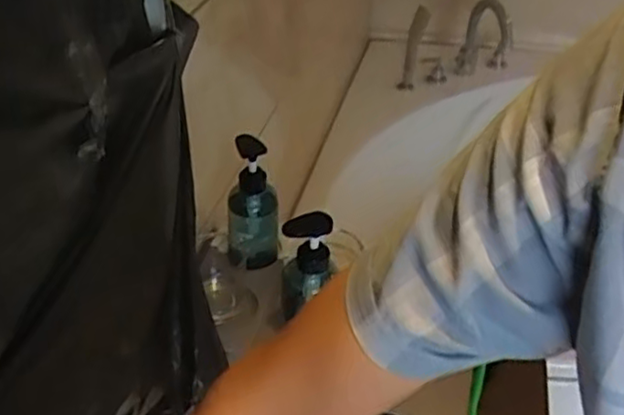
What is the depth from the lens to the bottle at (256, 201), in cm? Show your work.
Edges: (253, 135), (253, 270)
Actual size across the line of sight ≈ 16.8 cm
Apparent size = 270 - 135 = 135 px
Focal length ≈ 680 px
Depth = focal length × actual size / apparent size = 680 × 16.8 / 135 = 84.6 cm
